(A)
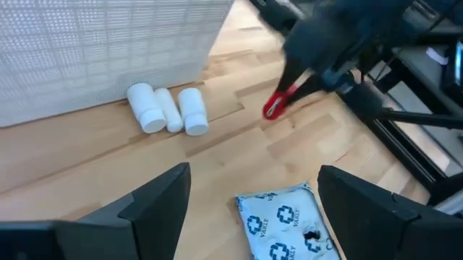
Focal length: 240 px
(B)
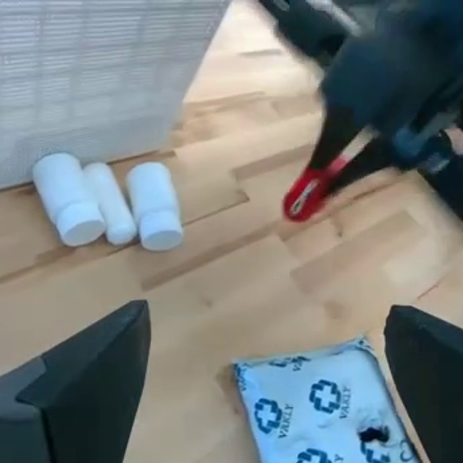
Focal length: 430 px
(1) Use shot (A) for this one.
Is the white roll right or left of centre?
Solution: Left.
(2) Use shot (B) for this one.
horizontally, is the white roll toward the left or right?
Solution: Left.
